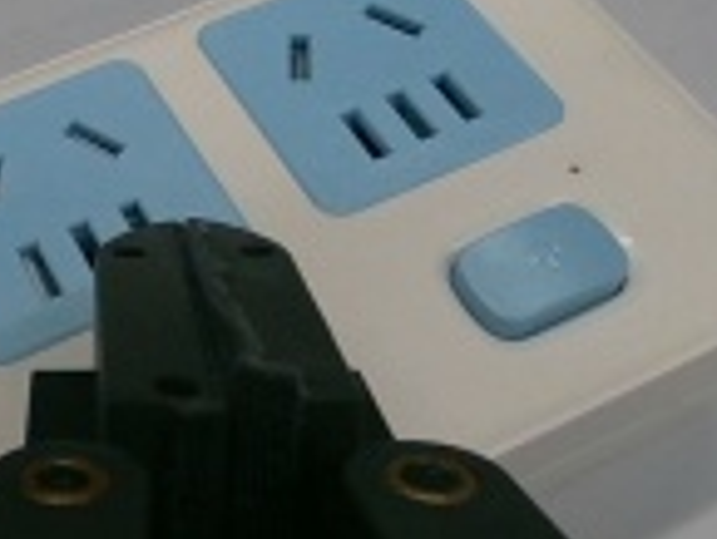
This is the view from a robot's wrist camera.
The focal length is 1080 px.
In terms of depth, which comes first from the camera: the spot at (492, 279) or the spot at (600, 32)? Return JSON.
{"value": "spot at (492, 279)"}
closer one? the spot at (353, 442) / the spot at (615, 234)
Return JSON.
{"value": "spot at (353, 442)"}
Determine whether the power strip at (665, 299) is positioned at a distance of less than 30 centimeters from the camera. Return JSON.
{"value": true}
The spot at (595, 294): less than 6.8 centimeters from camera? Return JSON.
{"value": false}
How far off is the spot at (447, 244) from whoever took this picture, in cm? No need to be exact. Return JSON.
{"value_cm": 12}
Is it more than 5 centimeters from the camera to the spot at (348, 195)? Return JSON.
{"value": true}
